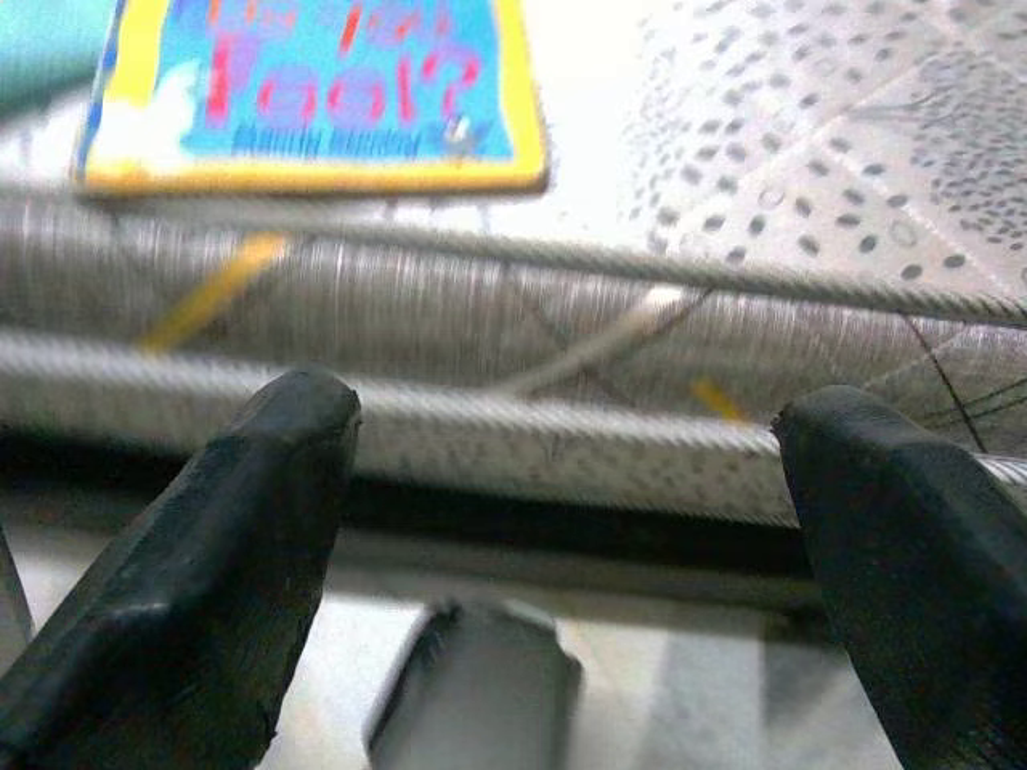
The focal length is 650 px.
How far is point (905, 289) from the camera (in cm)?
23.4
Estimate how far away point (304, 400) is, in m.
0.086
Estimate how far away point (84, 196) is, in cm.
24.3
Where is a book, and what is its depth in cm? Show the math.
Location: (305, 95)
Endpoints: (93, 96), (536, 96)
Size in the image = 536 - 93 = 443 px
Actual size ~ 17.4 cm
Distance = focal length * actual size / size in the image = 650 * 17.4 / 443 = 25.5 cm
